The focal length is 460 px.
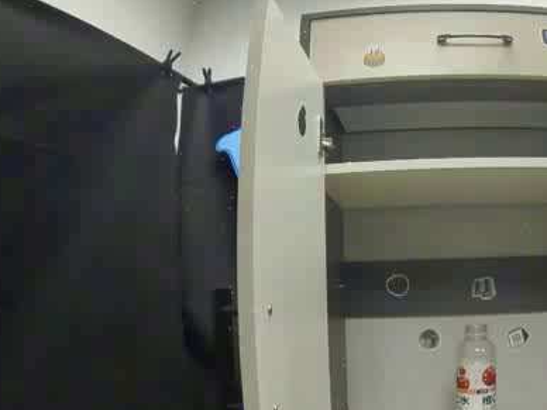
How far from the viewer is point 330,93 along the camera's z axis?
66.3 centimetres

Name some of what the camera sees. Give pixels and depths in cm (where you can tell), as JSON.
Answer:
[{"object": "dark handle", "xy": [474, 37], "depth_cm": 58.7}, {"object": "clear bottle", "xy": [475, 378]}]

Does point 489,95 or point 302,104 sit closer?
point 302,104

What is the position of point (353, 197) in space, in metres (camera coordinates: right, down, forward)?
(0.132, -0.015, 0.762)

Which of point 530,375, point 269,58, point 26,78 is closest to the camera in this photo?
point 269,58

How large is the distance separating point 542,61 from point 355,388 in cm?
77.0

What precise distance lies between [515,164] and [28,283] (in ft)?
2.992

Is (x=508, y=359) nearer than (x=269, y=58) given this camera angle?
No

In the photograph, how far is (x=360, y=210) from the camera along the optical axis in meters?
0.900

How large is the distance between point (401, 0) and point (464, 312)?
1.531m

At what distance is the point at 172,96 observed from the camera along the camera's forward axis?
1.283 meters

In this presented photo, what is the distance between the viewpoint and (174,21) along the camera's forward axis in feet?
6.055

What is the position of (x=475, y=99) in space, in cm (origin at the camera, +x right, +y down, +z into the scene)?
(30.1, -20.0, 64.8)

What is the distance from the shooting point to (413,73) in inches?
23.69

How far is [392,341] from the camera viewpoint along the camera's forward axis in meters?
0.848

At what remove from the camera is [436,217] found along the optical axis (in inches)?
34.23

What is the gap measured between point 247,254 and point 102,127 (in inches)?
34.24

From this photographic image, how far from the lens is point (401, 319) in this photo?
850mm
